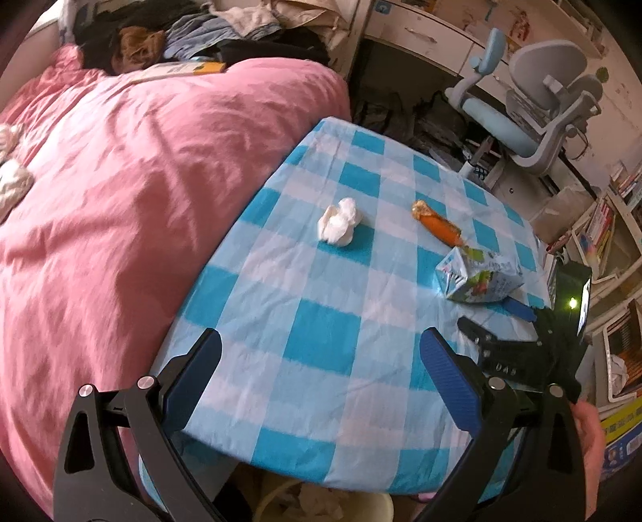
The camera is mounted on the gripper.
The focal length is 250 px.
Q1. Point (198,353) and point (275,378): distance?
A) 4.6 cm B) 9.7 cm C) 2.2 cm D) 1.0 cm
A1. B

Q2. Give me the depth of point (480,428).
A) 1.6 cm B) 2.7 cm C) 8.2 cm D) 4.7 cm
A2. D

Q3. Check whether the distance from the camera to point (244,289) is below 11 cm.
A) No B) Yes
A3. A

